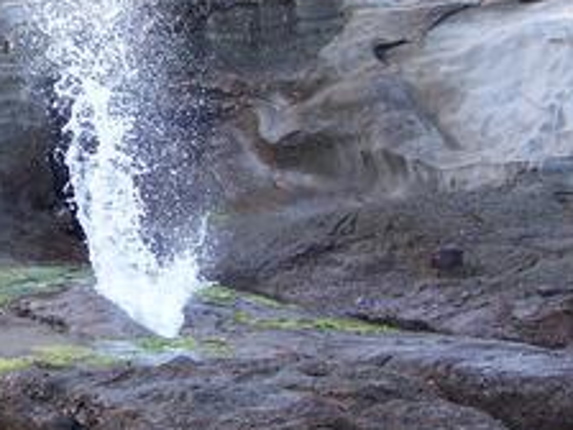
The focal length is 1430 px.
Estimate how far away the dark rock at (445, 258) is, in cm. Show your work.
Endpoints: (430, 259), (464, 259)
Real size ≈ 24.2 cm
Size in the image = 464 - 430 = 34 px
Distance = focal length × real size / size in the image = 1430 × 24.2 / 34 = 1017.8 cm
